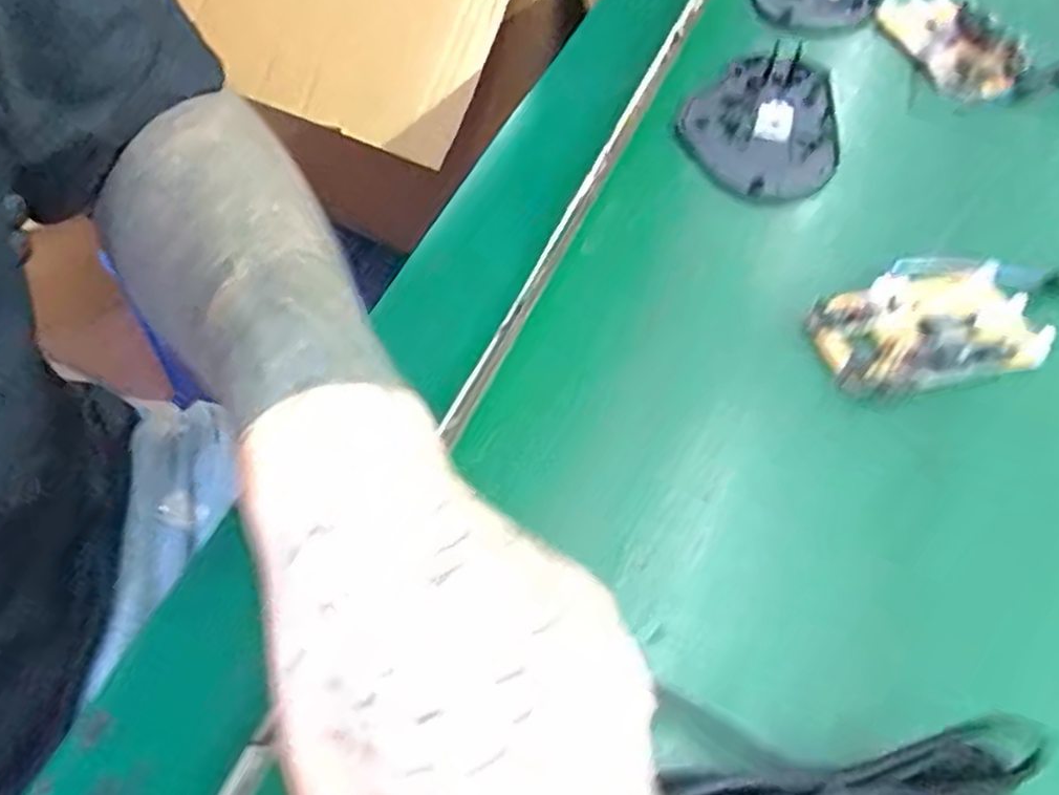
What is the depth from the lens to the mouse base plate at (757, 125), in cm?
39.3
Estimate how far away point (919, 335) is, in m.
0.305
